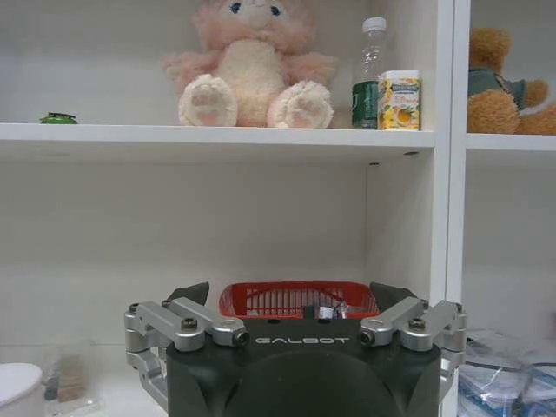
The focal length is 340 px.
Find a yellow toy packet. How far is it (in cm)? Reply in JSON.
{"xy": [398, 86], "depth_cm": 41.2}
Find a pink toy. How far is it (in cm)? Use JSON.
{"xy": [254, 78], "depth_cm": 46.3}
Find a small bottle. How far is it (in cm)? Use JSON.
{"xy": [369, 69], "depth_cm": 47.4}
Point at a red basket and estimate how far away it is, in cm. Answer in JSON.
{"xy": [254, 300], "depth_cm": 60.9}
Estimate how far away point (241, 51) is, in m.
0.48
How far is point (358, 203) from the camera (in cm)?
62.6
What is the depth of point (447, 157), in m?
0.39
